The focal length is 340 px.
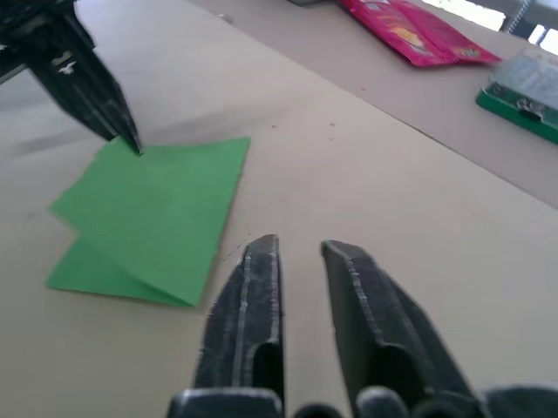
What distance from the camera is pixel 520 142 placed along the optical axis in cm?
30.7

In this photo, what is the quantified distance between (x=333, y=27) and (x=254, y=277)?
0.437m

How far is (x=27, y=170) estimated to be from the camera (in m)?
0.200

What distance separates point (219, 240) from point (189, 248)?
0.015m

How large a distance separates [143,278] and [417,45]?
39.5 centimetres

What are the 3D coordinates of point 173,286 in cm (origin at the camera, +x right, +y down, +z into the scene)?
(-4.8, 3.6, 15.4)

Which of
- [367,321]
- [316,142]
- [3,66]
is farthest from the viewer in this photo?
[316,142]

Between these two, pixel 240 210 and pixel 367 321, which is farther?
pixel 240 210

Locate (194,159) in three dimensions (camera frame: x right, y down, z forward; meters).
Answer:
(-0.054, -0.030, 0.214)

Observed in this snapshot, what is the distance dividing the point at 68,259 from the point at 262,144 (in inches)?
5.33

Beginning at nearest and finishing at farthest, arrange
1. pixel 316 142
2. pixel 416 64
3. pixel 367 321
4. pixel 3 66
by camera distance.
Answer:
pixel 367 321, pixel 3 66, pixel 316 142, pixel 416 64

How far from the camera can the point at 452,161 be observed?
0.259 m

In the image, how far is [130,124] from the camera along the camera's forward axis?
0.194 m

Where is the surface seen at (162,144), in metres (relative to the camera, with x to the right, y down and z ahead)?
(-0.076, -0.041, 0.221)

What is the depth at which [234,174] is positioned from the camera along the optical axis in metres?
0.209

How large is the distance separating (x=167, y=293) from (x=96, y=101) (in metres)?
0.116

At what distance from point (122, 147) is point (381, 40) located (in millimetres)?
364

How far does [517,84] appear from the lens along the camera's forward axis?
36.1cm

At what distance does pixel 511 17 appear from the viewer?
792mm

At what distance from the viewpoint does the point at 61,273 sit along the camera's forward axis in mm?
157

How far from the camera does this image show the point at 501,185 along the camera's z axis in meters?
0.249

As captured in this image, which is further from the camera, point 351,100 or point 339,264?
point 351,100
